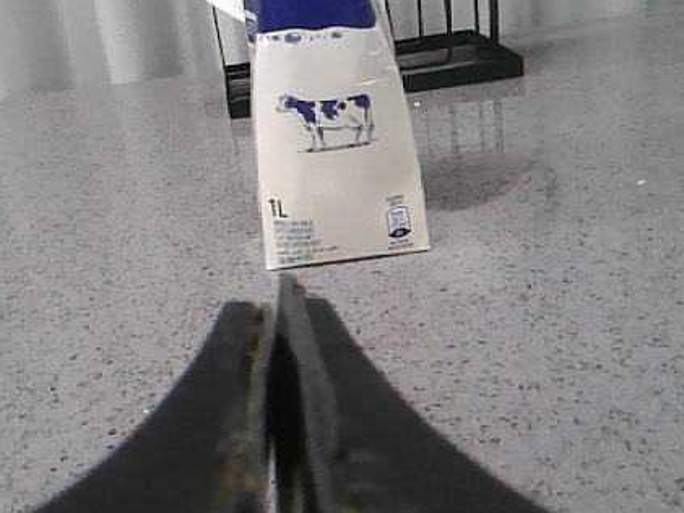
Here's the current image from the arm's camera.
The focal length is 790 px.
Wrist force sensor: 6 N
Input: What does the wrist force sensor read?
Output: The wrist force sensor reads 6 N.
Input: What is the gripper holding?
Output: The gripper isn't holding anything.
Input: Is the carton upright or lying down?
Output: The carton is standing upright.
Input: Between the surface at (372,314) and the surface at (579,398), which is further from where the shot was taken?
Output: The surface at (372,314)
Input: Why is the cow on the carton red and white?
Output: It's blue and white, not red.
